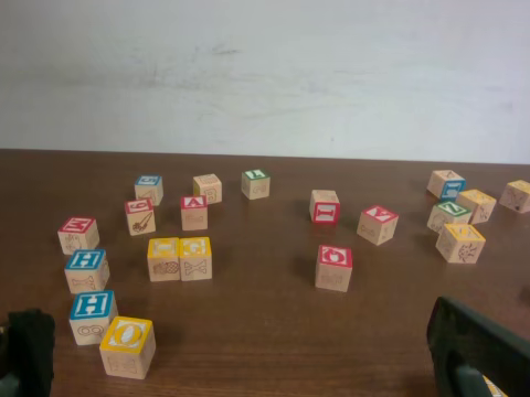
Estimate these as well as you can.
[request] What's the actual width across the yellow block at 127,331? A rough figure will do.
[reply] Roughly 3 cm.
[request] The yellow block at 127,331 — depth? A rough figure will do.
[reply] Roughly 26 cm.
